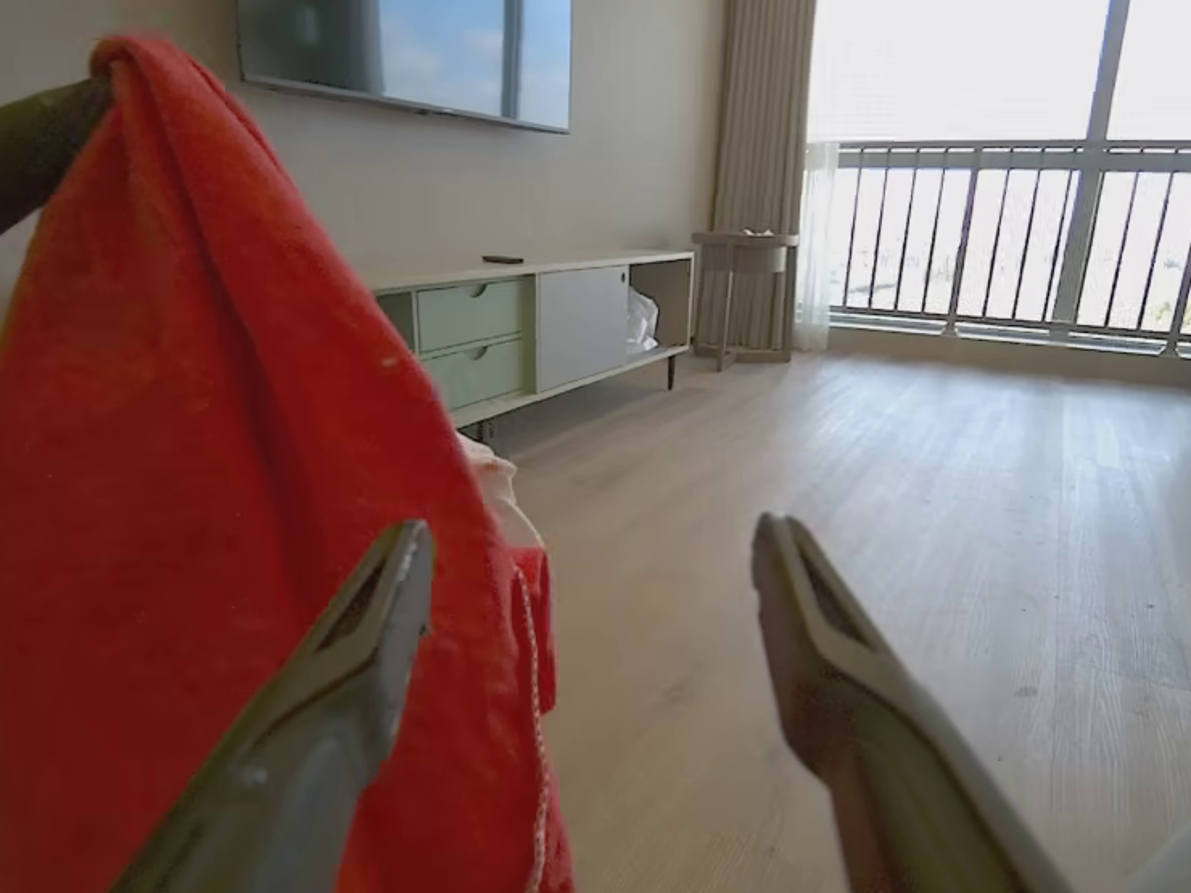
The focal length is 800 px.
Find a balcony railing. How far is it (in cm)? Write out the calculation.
Location: (1061, 238)
Edge pixels: (1091, 150), (1091, 337)
Apparent span = 337 - 150 = 187 px
Physical span ≈ 68.1 cm
Distance = focal length · physical span / apparent span = 800 · 68.1 / 187 = 291.3 cm
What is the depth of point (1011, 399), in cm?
255.4
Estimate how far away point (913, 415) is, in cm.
236.7
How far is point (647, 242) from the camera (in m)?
2.965
